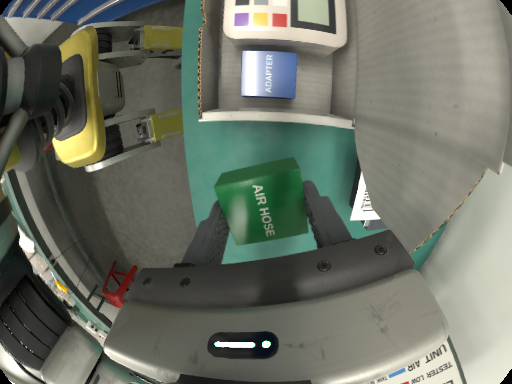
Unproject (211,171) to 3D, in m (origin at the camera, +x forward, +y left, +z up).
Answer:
(0.275, 0.067, 0.031)

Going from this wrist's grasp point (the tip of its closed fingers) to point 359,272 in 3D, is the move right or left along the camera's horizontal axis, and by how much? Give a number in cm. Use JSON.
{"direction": "right", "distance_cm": 2.4}

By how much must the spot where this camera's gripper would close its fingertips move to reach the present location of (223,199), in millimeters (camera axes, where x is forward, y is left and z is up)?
(-21, 30, 2)

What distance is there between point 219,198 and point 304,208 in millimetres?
62

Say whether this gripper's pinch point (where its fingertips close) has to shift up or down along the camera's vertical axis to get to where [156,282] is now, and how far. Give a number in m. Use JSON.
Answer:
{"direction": "down", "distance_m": 0.030}

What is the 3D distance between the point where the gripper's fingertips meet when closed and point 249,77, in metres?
0.138

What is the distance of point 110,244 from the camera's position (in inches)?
60.83

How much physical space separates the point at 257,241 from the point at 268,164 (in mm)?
62

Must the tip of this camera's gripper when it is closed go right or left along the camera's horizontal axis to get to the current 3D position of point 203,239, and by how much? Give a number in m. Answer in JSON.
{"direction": "left", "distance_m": 0.038}

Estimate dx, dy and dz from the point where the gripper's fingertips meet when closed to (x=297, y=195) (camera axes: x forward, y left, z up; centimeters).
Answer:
(-2.4, -2.2, 0.5)

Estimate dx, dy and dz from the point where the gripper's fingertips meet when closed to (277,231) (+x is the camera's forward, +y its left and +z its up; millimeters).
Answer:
(-10, -10, -24)

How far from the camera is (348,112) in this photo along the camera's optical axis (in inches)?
6.66

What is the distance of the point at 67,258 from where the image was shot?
6.311ft

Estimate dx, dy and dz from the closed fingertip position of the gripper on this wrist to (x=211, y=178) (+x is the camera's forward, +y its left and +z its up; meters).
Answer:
(0.128, 0.075, 0.028)

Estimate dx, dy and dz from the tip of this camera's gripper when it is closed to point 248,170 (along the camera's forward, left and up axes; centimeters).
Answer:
(-1.2, 1.3, 2.3)

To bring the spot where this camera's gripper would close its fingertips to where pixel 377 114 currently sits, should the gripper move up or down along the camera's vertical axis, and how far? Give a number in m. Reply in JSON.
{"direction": "up", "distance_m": 0.068}

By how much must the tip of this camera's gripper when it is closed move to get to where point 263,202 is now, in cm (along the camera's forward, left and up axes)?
(-2.1, 0.2, 0.0)

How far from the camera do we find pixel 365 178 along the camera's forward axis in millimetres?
142

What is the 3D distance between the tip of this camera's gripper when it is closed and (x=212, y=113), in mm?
96

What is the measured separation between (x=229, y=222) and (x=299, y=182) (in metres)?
0.060
